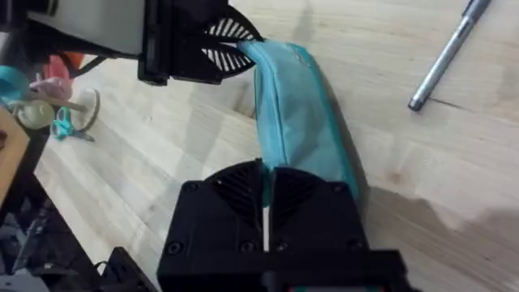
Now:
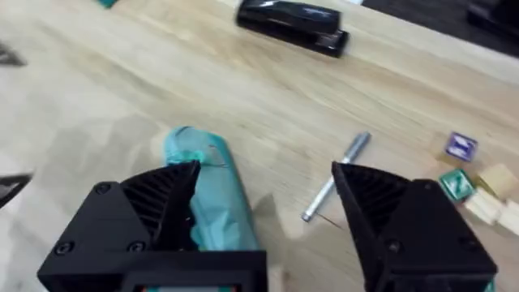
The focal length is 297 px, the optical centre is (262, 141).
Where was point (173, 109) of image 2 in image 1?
hidden
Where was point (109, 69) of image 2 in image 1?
hidden
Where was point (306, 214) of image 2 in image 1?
[414, 99]
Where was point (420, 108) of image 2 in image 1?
out of view
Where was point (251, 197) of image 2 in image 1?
[342, 97]
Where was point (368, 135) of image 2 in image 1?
out of view
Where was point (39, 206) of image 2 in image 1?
[155, 144]
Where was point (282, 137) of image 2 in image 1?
[373, 22]
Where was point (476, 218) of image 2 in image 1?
out of view
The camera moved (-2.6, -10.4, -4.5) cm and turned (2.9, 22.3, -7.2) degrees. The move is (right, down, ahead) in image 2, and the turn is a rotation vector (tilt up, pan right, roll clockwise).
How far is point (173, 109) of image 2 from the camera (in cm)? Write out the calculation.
Same point in image 1: hidden, so can't triangulate
Depth by eye ≈ 46.2 cm
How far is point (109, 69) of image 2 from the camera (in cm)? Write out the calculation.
Same point in image 1: hidden, so can't triangulate
Depth by eye ≈ 51.0 cm
